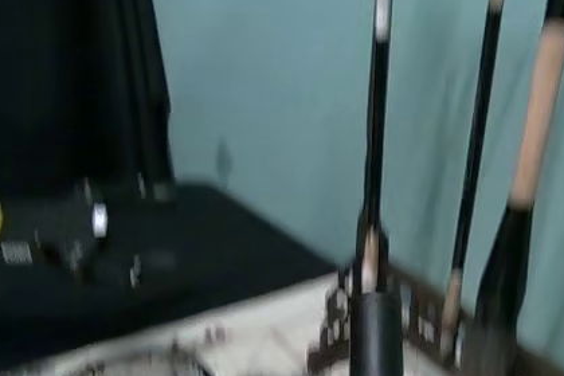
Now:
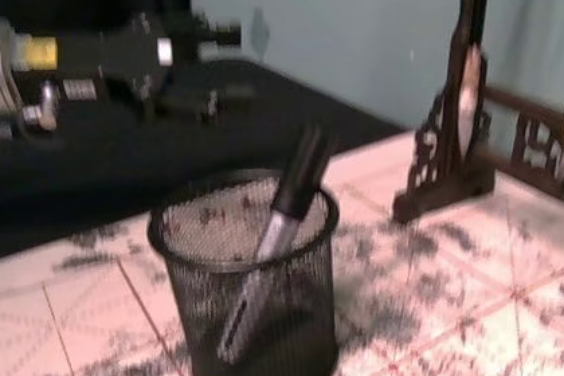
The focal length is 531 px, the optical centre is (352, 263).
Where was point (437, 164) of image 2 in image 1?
[348, 324]
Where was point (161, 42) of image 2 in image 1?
[98, 208]
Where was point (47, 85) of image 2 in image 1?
out of view
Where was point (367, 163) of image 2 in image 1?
[296, 305]
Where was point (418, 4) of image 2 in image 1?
[351, 164]
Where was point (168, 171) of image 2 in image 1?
[109, 304]
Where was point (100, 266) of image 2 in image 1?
out of view
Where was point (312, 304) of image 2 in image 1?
out of view
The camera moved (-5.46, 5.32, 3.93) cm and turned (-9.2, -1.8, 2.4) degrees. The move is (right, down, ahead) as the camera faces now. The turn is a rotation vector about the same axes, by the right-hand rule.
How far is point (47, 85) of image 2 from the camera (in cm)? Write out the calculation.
Same point in image 1: out of view, so can't triangulate
Estimated depth ~ 33.1 cm
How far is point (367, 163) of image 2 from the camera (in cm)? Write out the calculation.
Same point in image 1: (296, 305)
Lens distortion: small
Corrected for the turn = (296, 305) rotated by (9.2, 1.8, -2.4) degrees = (313, 222)
Disparity in y = 222 - 163 = 59 px
Pixels from centre = 222 - 263 = -41 px
Depth = (focal length * move down - pixels from centre * move ahead) / disparity = (531 * 5.32 - (-41) * 3.93) / 59 = (2824.92 - (-161.13)) / 59 = 2986.05 / 59 = 50.6 cm
